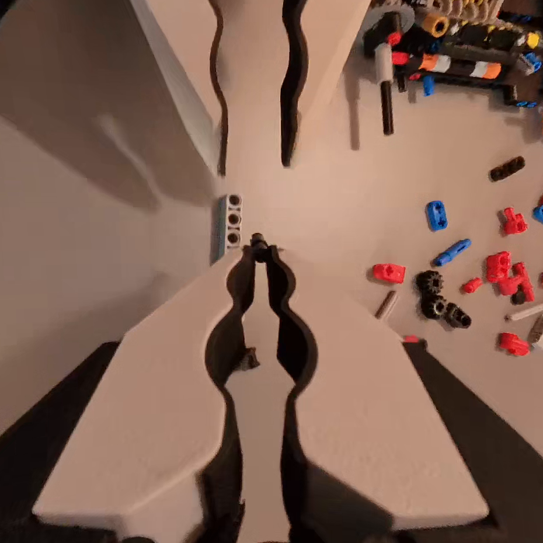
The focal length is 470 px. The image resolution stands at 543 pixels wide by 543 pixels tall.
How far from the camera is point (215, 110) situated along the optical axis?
0.15 m

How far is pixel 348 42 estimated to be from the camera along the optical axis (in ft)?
0.48

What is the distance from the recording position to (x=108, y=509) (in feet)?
0.20

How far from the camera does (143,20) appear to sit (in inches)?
5.24

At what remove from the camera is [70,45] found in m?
0.18

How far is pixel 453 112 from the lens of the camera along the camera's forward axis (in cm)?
25.7

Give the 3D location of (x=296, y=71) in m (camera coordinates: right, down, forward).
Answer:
(0.008, -0.062, 0.151)

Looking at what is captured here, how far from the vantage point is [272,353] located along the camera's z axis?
0.21m

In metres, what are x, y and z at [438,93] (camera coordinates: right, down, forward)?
(0.087, -0.093, 0.254)

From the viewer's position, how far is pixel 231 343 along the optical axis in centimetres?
10.3

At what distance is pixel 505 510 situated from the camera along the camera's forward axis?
0.06 m

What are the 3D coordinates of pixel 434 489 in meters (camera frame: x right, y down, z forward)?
(0.023, 0.031, 0.066)
